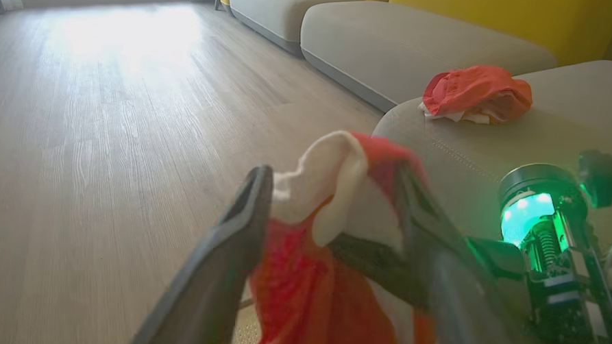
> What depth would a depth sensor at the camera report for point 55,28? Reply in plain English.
Point 55,28 sits 2.41m from the camera.
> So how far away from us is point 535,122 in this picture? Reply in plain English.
The distance between the camera and point 535,122 comes out to 0.60m.
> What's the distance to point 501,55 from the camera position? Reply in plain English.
Seen from the camera, point 501,55 lies at a depth of 1.07m.
